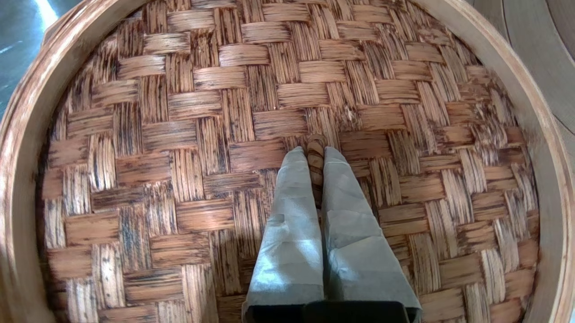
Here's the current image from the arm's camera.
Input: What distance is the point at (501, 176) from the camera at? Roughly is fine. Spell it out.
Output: one hundred fifty-one millimetres
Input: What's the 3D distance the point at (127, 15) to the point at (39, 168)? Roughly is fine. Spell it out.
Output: eighty-nine millimetres
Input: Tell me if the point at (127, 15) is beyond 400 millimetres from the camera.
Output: no
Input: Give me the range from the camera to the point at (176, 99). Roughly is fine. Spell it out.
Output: one hundred forty-one millimetres
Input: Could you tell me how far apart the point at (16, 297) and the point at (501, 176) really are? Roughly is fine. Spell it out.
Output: two hundred twenty-nine millimetres
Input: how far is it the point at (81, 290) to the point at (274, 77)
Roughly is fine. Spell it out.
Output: one hundred thirty millimetres
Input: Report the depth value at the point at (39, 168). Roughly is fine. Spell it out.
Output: one hundred thirty millimetres
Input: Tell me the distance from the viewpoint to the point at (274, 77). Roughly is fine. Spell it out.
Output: one hundred forty-eight millimetres
